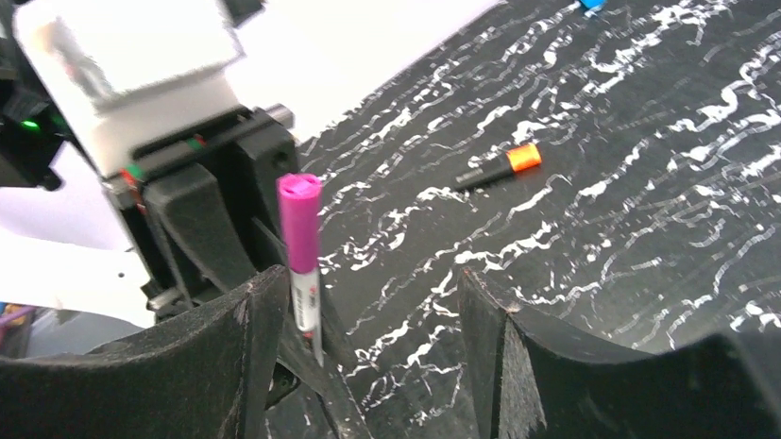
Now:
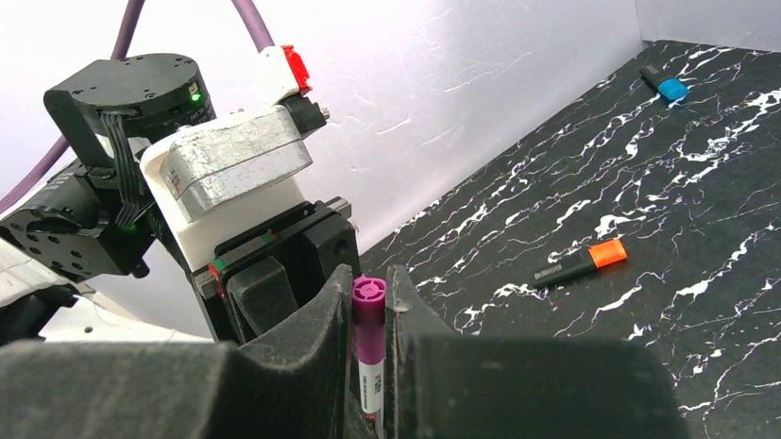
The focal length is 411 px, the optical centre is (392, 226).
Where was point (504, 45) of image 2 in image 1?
out of view
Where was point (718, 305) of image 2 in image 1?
[612, 203]
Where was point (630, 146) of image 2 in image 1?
[548, 54]
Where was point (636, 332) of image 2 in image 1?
[544, 229]
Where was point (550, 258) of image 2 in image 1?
[470, 162]
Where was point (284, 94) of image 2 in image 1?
out of view
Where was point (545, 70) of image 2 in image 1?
out of view
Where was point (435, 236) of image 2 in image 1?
[357, 141]
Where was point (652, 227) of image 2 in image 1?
[563, 133]
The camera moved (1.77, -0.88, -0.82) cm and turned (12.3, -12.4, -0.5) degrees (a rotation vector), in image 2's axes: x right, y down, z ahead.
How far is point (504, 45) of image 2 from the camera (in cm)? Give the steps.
Same point in image 1: out of view, so can't triangulate
Depth ≈ 66.1 cm
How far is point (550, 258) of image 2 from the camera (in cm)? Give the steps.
Same point in image 1: (470, 162)
Lens distortion: small
Corrected for the turn = (470, 162) rotated by (-12.3, 12.4, 0.5) degrees = (567, 251)
Parallax in x = 567 - 550 = 17 px
Pixels from centre = 567 - 392 = 175 px
Depth = (focal length · move right - pixels from centre · move ahead) / parallax = (411 · 1.77 - 175 · (-0.82)) / 17 = (727.47 - (-143.5)) / 17 = 870.97 / 17 = 51.2 cm
